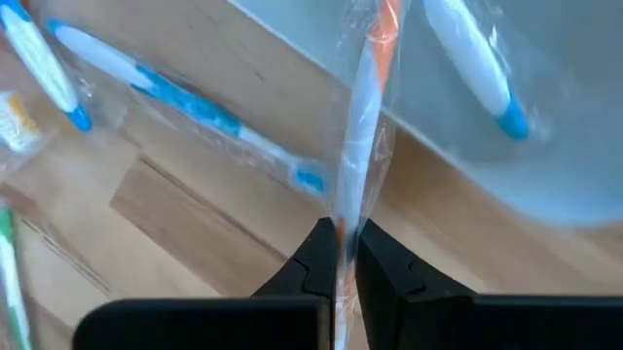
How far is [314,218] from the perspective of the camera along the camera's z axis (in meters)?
0.162

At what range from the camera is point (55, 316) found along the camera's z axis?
19.8 cm

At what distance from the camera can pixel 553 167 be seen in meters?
0.135

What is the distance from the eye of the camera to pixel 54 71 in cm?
16.3

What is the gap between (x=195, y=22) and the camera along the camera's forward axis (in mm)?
153

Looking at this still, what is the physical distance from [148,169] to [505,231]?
7.31 inches

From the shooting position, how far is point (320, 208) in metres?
0.161

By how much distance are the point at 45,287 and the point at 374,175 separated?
0.703 ft

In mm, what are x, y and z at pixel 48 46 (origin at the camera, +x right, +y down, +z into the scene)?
(-142, -68, 164)

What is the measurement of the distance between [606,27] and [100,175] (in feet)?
0.814

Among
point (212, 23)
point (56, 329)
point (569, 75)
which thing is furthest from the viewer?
point (56, 329)

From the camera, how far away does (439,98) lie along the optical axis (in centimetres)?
13.5

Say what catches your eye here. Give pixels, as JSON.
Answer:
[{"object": "white-and-orange wrapped toothbrush", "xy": [365, 116]}]

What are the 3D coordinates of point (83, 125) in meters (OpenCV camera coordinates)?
(-0.124, -0.026, 0.164)

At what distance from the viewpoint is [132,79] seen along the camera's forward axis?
0.158 metres

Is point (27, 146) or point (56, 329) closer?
point (27, 146)

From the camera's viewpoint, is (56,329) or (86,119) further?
(56,329)
